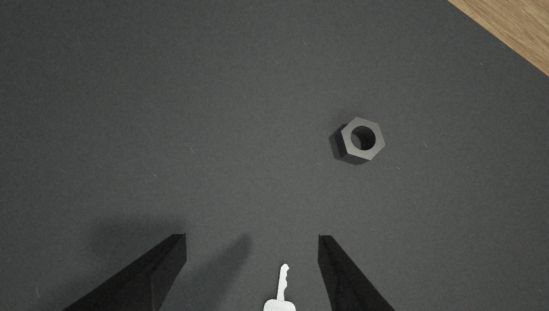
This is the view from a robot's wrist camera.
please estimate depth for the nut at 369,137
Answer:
244 mm.
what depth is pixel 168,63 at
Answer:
258 mm.
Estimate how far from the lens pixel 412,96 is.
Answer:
270 mm.
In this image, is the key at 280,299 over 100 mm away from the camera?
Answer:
Yes.
